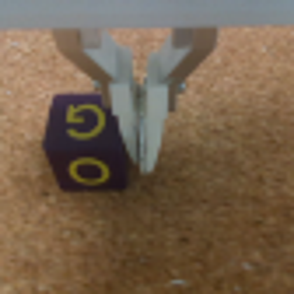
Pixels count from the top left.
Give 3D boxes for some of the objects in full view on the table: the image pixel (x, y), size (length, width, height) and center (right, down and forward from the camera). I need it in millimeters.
purple cube: [82, 145]; [36, 36, 38]; [-27, -1, 181] mm

